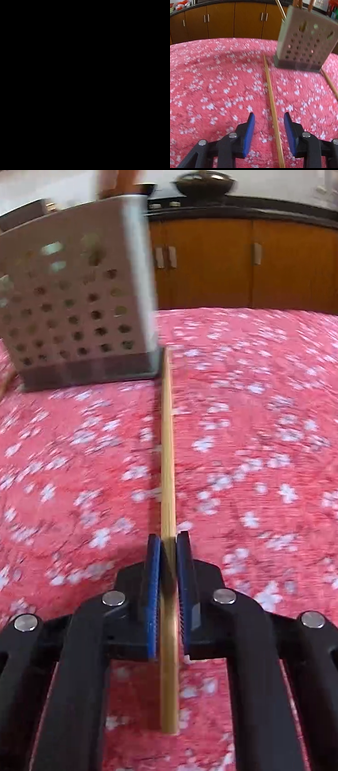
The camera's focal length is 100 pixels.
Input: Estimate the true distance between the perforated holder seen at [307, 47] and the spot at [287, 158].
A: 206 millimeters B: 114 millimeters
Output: A
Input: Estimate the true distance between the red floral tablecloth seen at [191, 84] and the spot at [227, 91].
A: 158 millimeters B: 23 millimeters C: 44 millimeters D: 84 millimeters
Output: D
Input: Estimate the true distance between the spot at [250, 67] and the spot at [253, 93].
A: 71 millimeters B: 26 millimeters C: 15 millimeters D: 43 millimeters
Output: A
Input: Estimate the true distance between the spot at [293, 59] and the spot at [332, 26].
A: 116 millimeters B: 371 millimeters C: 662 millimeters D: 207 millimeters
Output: A
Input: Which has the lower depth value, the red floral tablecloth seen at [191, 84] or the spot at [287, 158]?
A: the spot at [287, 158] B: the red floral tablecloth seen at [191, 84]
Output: A
